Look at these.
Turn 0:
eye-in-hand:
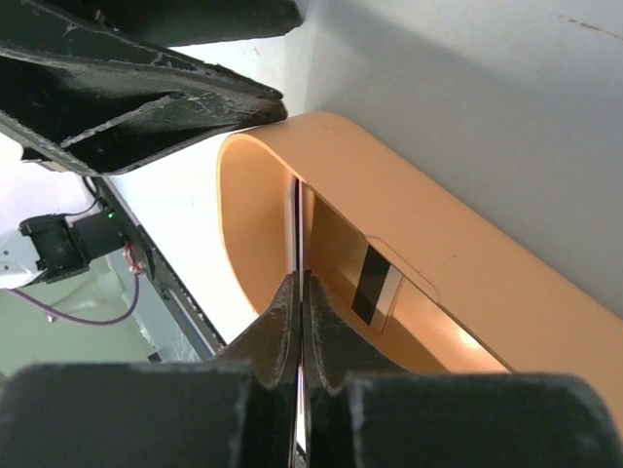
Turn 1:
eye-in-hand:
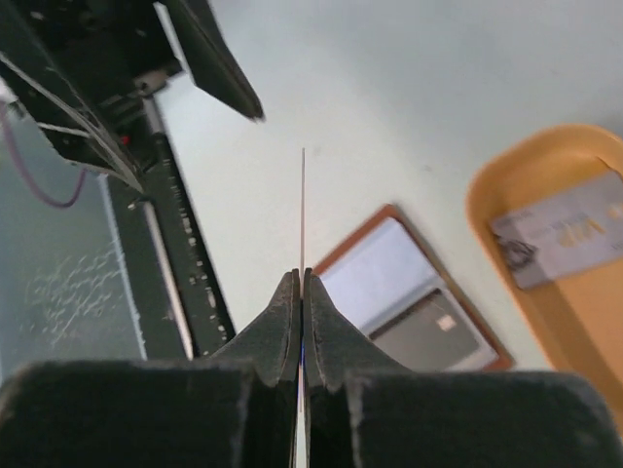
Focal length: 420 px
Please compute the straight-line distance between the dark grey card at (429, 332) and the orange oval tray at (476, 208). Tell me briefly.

About 10.0cm, straight-line.

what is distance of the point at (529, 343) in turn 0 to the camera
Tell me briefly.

Approximately 9.6cm.

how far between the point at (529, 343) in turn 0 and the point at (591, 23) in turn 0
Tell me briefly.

Around 7.2cm.

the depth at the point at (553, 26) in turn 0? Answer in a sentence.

It's 9.8cm away.

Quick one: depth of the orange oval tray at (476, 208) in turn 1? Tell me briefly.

Maybe 30.1cm.

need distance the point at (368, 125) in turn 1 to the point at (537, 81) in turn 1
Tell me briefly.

approx 14.2cm

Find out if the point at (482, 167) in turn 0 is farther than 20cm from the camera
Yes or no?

no

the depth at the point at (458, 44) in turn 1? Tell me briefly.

About 36.5cm.

